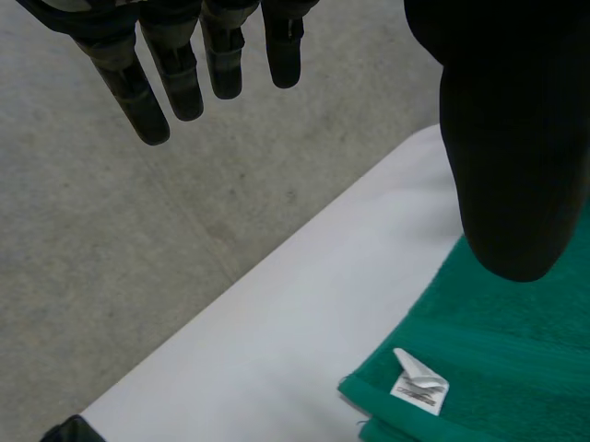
What's the depth to the spot at pixel x=165, y=308? Tell me briefly.
=> The spot at pixel x=165, y=308 sits about 66.3 centimetres away.
Quick one: depth of the label at x=419, y=388? Tell me briefly.
=> Roughly 27.6 centimetres from the viewpoint.
How much distance lies between the spot at pixel x=523, y=319 and the label at x=419, y=388, point to point? Tell me briefly.
=> ~10.1 centimetres
what depth is the spot at pixel x=215, y=377 at
Tell me briefly.
=> Depth: 45.7 centimetres.
